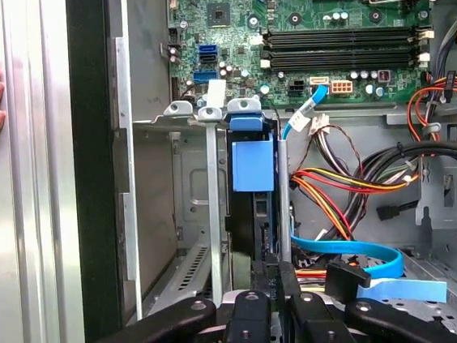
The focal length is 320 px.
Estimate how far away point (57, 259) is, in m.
0.335
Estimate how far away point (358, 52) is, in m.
0.291
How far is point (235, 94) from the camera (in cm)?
30.2
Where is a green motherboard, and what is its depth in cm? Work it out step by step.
Location: (234, 2)
Edges: (169, 30), (412, 30)
Apparent span = 412 - 169 = 243 px
Real span ~ 22.1 cm
Depth = focal length * real span / apparent span = 320 * 22.1 / 243 = 29.1 cm
